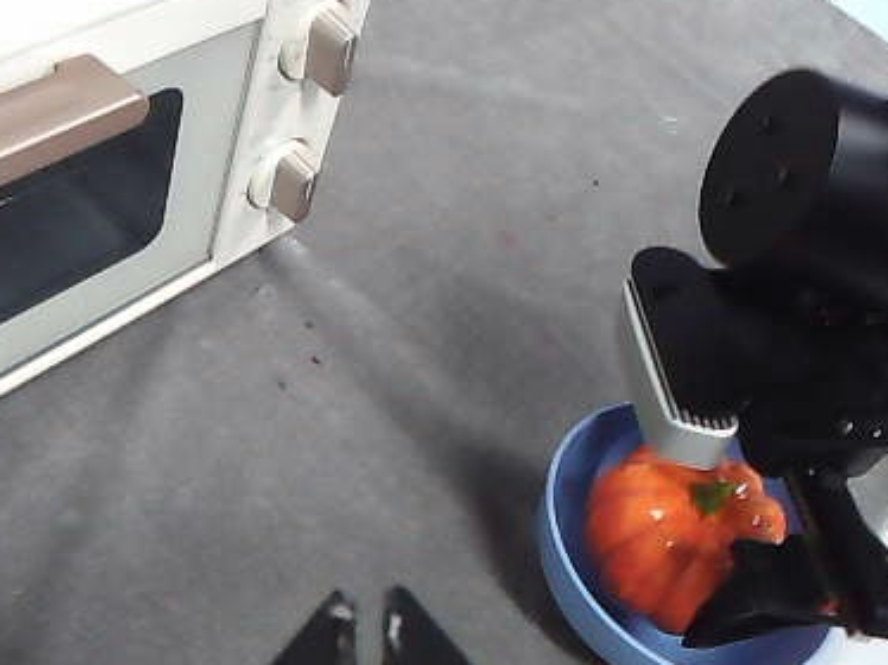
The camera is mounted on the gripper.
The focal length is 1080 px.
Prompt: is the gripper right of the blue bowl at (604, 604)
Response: No

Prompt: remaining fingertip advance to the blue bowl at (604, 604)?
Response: 29.3 centimeters

